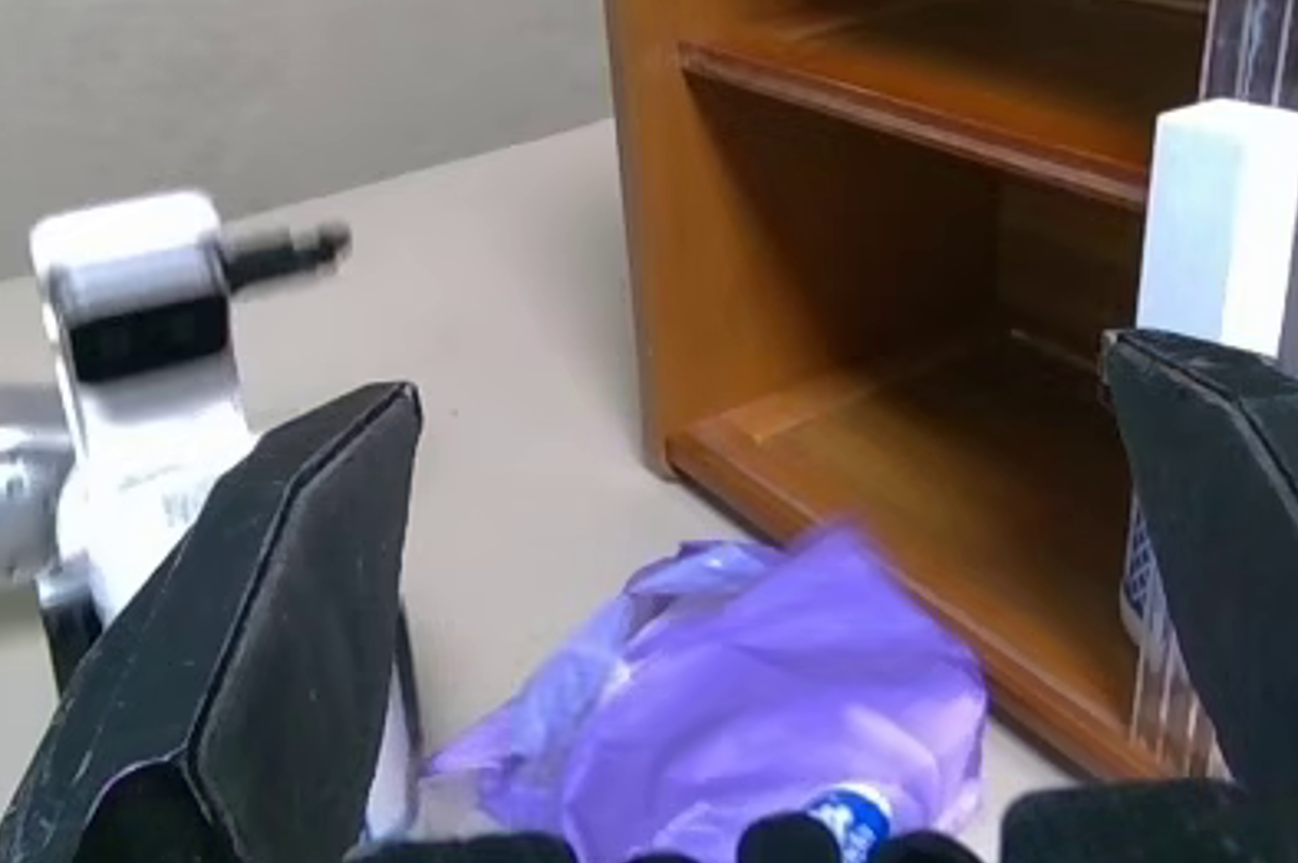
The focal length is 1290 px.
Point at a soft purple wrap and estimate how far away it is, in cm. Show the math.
Position in the image: (752, 680)
Endpoints: (464, 773), (966, 649)
Span in the image = √((966 - 464)² + (773 - 649)²) = 517 px
Physical span ≈ 12.1 cm
Distance = focal length · physical span / span in the image = 1290 · 12.1 / 517 = 30.2 cm
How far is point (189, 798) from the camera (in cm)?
6.7
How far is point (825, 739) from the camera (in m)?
0.280
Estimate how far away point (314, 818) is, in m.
0.080
